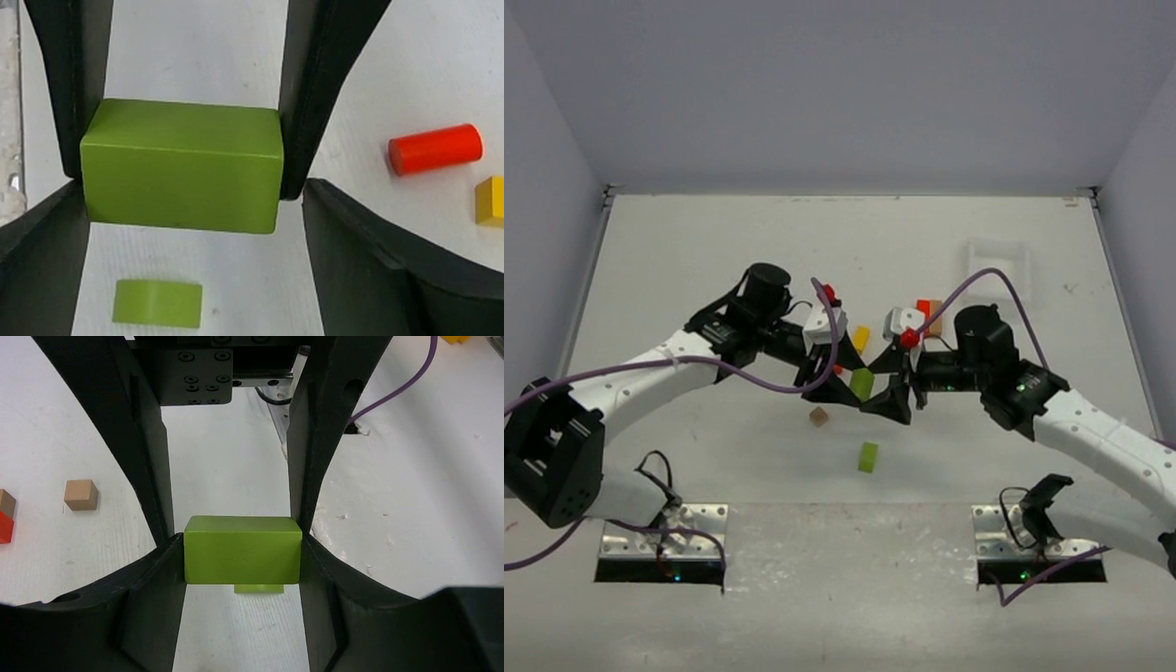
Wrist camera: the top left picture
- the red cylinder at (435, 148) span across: 2 centimetres
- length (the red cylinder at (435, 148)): 6 centimetres
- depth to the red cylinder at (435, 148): 31 centimetres
